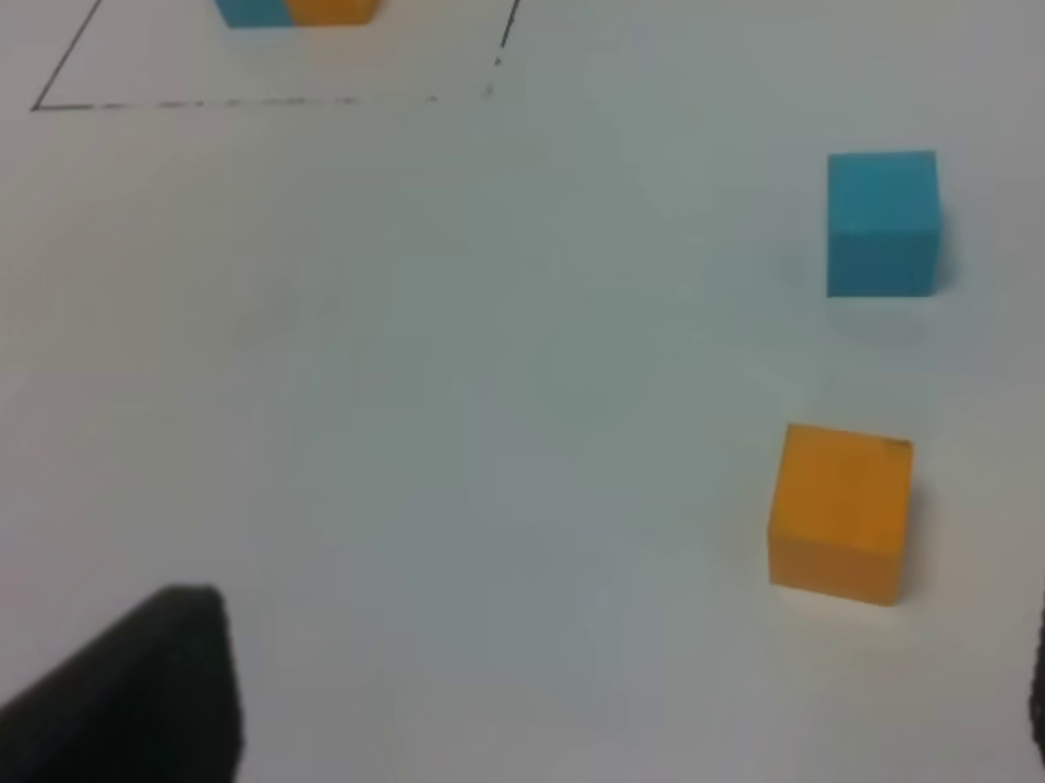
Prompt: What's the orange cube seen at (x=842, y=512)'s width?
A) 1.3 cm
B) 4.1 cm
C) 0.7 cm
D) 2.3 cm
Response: B

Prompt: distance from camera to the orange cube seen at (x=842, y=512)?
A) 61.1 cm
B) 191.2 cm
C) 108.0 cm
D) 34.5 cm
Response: D

